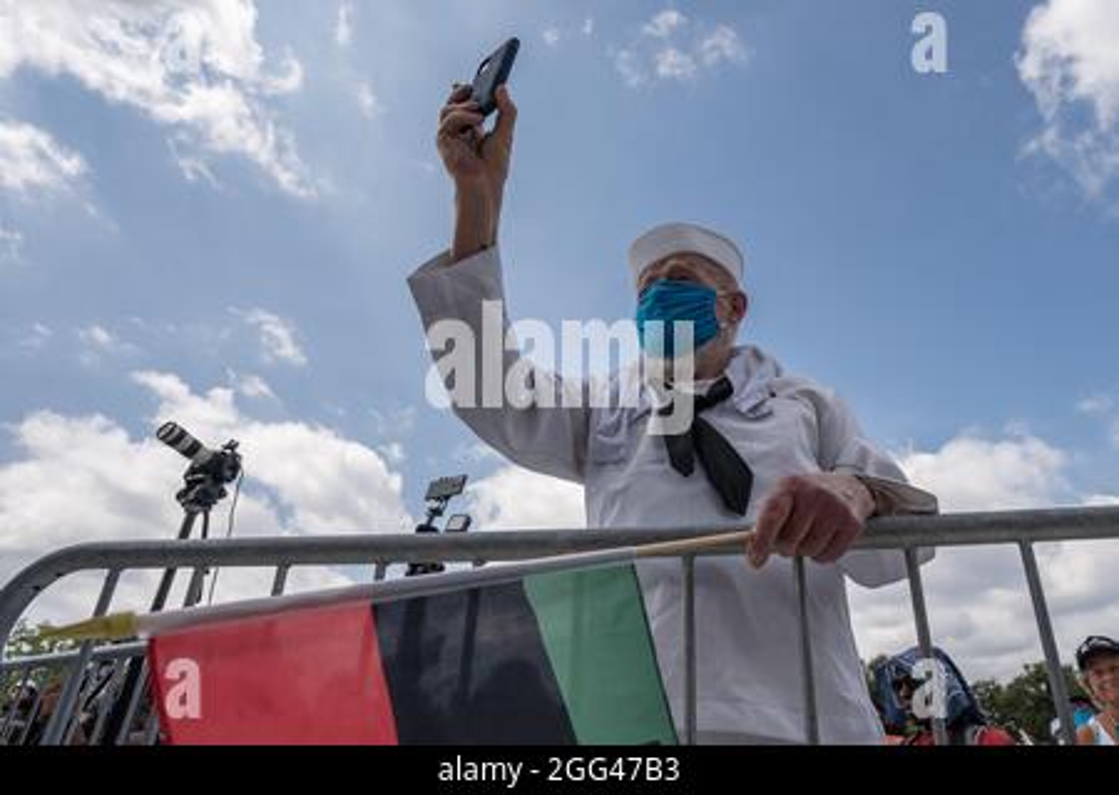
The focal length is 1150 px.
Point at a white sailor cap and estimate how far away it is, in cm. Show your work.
Position in the image: (682, 244)
Endpoints: (630, 247), (739, 252)
Size in the image = sqrt((739 - 630)^2 + (252 - 247)^2) = 109 px
Actual size ≈ 21.8 cm
Distance = focal length * actual size / size in the image = 1150 * 21.8 / 109 = 230.0 cm
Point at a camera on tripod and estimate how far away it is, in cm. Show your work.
Position in the image: (436, 510)
Endpoints: (423, 572), (456, 475)
Size in the image = sqrt((456 - 423)^2 + (572 - 475)^2) = 102 px
Actual size ≈ 35.8 cm
Distance = focal length * actual size / size in the image = 1150 * 35.8 / 102 = 403.6 cm
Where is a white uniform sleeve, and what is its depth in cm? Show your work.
Position in the image: (491, 408)
Endpoints: (431, 259), (575, 480)
Size in the image = sqrt((575 - 431)^2 + (480 - 259)^2) = 264 px
Actual size ≈ 44.5 cm
Distance = focal length * actual size / size in the image = 1150 * 44.5 / 264 = 193.8 cm
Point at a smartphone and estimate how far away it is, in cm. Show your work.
Position in the image: (493, 75)
Endpoints: (481, 113), (513, 38)
Size in the image = sqrt((513 - 481)^2 + (113 - 38)^2) = 82 px
Actual size ≈ 13.8 cm
Distance = focal length * actual size / size in the image = 1150 * 13.8 / 82 = 193.5 cm
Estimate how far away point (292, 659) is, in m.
1.33
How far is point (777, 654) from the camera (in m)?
1.62
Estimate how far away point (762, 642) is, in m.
1.63
